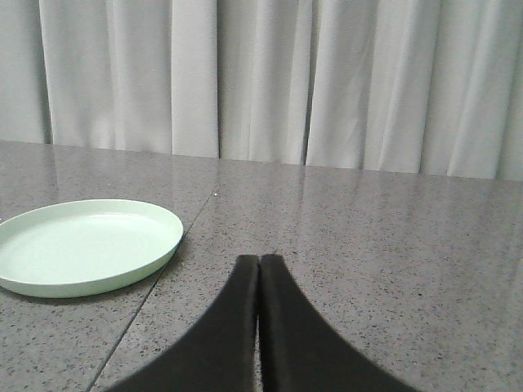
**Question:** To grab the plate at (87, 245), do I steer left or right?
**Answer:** left

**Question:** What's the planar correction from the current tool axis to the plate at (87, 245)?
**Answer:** 18.0 centimetres left, 14.4 centimetres down

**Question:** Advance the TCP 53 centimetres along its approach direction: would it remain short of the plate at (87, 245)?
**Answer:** No

